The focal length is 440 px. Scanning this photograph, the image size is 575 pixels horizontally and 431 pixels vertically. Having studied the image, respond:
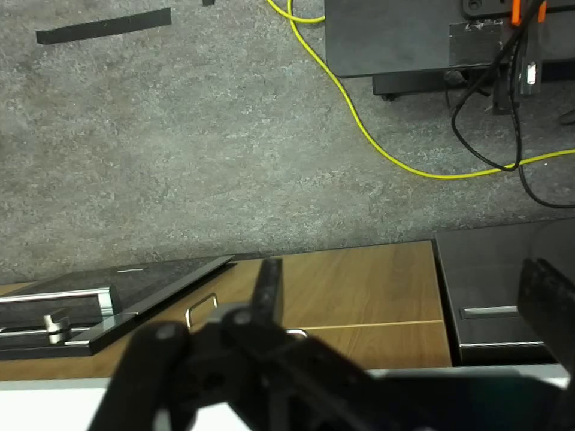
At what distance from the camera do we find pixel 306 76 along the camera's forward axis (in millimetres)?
1297

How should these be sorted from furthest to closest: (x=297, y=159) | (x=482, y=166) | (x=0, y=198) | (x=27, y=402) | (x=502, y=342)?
(x=0, y=198) → (x=297, y=159) → (x=482, y=166) → (x=27, y=402) → (x=502, y=342)

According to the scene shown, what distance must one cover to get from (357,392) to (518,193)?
1.246 metres

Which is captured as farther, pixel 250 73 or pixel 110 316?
pixel 250 73

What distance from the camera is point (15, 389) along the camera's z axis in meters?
0.590

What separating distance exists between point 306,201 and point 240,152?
0.854ft

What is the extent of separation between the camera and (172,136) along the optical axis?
4.755 ft

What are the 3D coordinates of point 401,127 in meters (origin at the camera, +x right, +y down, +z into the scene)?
(0.327, -0.253, 1.240)

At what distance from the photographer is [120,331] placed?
78.0cm

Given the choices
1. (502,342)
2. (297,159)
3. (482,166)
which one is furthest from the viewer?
(297,159)

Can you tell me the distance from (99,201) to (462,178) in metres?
1.196

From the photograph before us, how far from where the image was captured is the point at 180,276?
1.103 meters

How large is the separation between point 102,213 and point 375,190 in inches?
37.38

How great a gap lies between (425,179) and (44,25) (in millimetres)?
1334

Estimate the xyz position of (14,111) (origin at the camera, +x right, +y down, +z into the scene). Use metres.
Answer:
(-0.948, -0.363, 1.594)

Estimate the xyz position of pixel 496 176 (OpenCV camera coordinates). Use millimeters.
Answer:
(576, -108, 1175)

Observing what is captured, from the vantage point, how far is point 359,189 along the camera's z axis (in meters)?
1.293

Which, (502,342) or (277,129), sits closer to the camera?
(502,342)

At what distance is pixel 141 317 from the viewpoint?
834 mm

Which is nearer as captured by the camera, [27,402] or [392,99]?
[27,402]

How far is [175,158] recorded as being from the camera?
1.458 m

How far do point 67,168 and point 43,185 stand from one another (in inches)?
4.84

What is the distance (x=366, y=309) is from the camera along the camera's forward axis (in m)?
0.701
